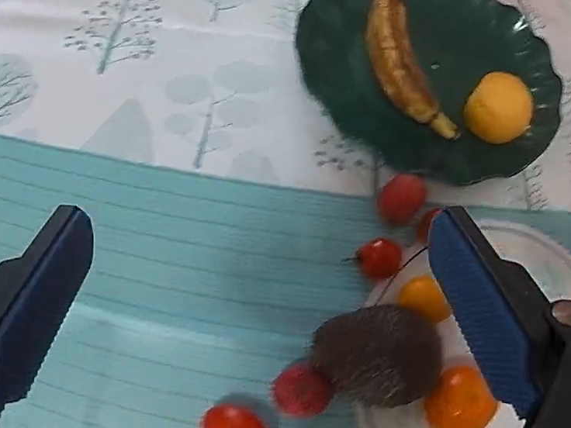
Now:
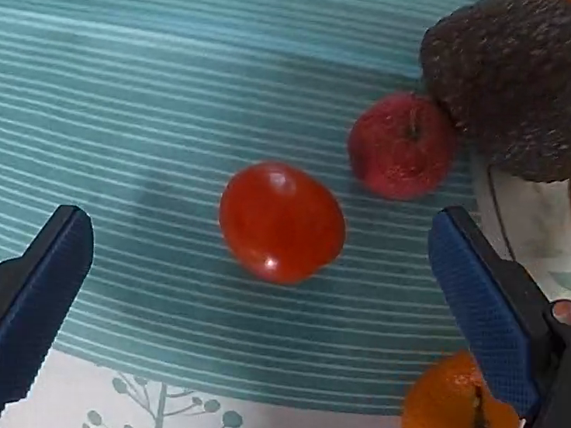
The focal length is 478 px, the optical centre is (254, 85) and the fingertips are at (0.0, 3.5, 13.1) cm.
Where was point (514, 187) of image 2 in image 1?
[381, 410]
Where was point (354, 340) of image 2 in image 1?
out of view
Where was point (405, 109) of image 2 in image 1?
[304, 372]
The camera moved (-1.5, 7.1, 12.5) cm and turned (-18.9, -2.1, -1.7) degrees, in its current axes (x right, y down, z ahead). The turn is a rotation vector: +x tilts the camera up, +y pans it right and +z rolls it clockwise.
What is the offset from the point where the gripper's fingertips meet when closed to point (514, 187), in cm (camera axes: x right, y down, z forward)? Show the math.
Same point in image 1: (381, 410)
Lens distortion: noticeable, but triangulation still works here
Corrected for the turn = (381, 410) rotated by (18.9, 2.1, 1.7) degrees = (374, 221)
Disparity in x = 374 - 514 = -140 px
Pixels from centre = 374 - 254 = 120 px
Depth = (focal length · move right - pixels from centre · move ahead) / disparity = (478 · (-1.5) - 120 · 12.5) / (-140) = (-717 - 1500) / (-140) = -2217 / (-140) = 15.8 cm
Right of the camera ≈ 9.7 cm
Down from the camera ≈ 3.9 cm
Offset = (right, down, depth) - fingertips = (9.7, 3.9, 15.8) - (0.0, 3.5, 13.1) = (9.7, 0.4, 2.7) cm
Between the fingers? no
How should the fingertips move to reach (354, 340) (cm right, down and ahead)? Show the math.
Same point in image 1: out of view, so can't triangulate
Depth ≈ 13.7 cm
Right of the camera ≈ 3.3 cm
Down from the camera ≈ 8.3 cm
Offset = (right, down, depth) - fingertips = (3.3, 8.3, 13.7) - (0.0, 3.5, 13.1) = (3.3, 4.8, 0.6) cm
Between the fingers? no
